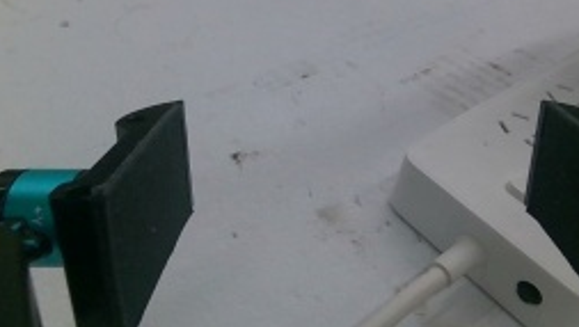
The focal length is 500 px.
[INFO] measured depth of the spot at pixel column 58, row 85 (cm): 26
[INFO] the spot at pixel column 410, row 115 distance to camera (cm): 26
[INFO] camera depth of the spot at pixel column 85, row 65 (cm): 27
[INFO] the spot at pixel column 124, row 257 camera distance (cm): 8
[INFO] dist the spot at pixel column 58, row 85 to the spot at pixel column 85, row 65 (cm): 2
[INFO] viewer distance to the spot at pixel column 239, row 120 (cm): 25
